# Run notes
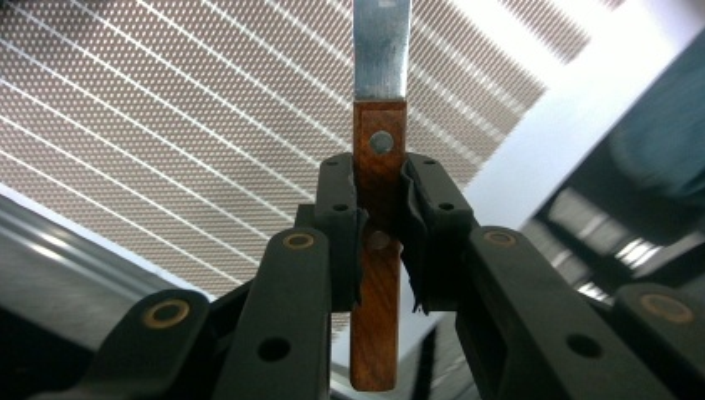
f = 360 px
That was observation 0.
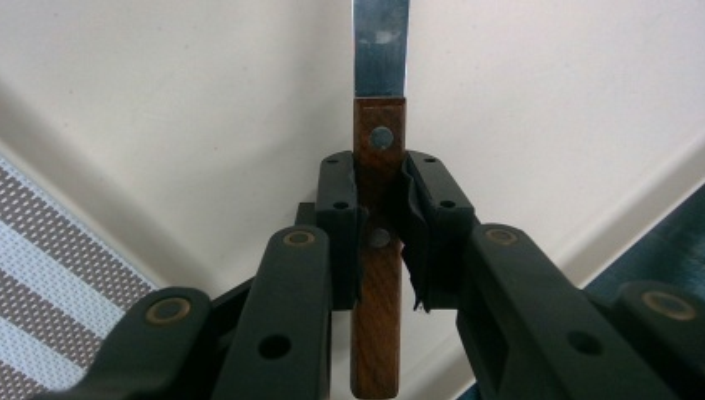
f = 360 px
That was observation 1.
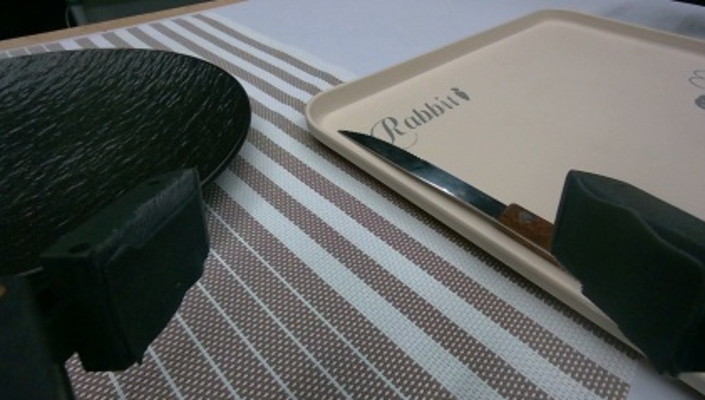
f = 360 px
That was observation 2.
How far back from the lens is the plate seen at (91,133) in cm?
19.7 cm
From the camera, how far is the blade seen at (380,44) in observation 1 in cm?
8.6 cm
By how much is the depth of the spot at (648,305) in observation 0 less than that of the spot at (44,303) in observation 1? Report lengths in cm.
4.8 cm
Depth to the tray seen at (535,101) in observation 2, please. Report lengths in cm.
26.4 cm
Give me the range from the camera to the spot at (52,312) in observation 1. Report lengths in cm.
10.7 cm
